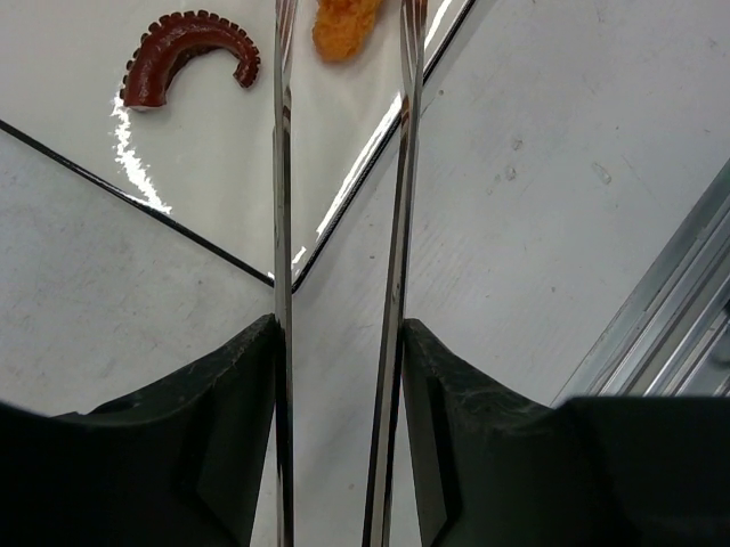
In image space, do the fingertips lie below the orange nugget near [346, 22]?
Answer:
Yes.
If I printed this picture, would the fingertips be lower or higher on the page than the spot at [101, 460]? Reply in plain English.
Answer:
In the picture, the fingertips appear higher than the spot at [101, 460].
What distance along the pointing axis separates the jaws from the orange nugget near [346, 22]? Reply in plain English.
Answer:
The forward offset of the orange nugget near [346, 22] from the gripper's fingertips along the gripper's pointing direction is 4.8 inches.
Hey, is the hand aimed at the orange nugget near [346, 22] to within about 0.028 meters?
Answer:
no
